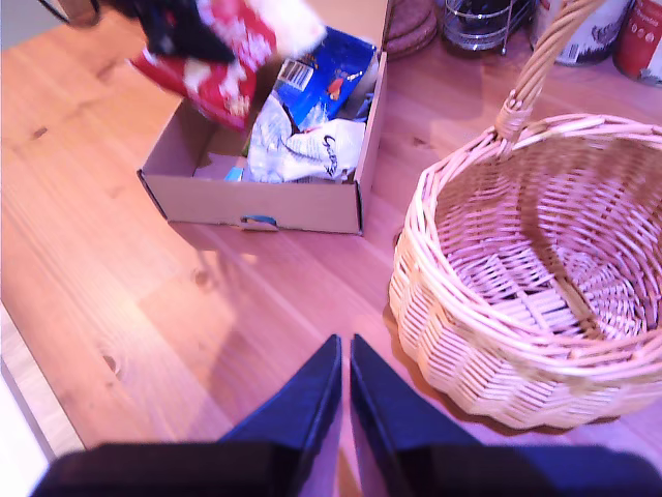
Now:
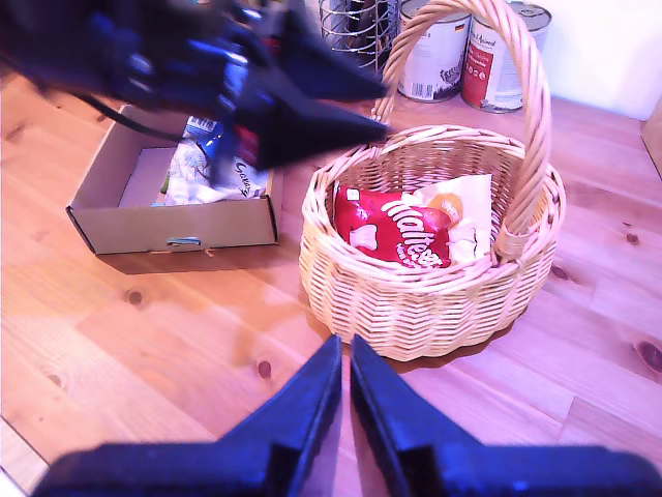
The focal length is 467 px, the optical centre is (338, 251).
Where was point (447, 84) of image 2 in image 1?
[598, 44]
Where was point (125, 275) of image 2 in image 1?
[194, 250]
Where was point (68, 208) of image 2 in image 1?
[140, 172]
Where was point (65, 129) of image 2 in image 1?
hidden
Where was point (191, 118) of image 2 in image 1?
[282, 71]
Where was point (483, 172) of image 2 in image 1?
[643, 180]
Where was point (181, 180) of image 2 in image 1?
[262, 150]
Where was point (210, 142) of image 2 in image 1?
[300, 104]
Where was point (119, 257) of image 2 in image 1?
[190, 227]
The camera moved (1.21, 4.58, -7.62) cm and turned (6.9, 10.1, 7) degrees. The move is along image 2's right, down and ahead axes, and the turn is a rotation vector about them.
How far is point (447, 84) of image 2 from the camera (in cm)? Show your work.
Same point in image 1: (598, 44)
Lens distortion: small
Corrected for the turn = (598, 44) rotated by (-6.9, -10.1, -7) degrees = (470, 98)
Disparity in x = 470 - 447 = 23 px
Pixels from centre = 470 - 338 = 132 px
Depth = (focal length × move right - pixels from centre × move ahead) / disparity = (467 × 1.21 - 132 × (-7.62)) / 23 = (565.07 - (-1005.84)) / 23 = 1570.91 / 23 = 68.3 cm
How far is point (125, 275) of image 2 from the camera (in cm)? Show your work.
Same point in image 1: (194, 250)
Lens distortion: small
Corrected for the turn = (194, 250) rotated by (-6.9, -10.1, -7) degrees = (100, 333)
Disparity in y = 333 - 275 = 58 px
Pixels from centre = 333 - 251 = 82 px
Depth = (focal length × move down - pixels from centre × move ahead) / disparity = (467 × 4.58 - 82 × (-7.62)) / 58 = (2138.86 - (-624.84)) / 58 = 2763.7 / 58 = 47.6 cm
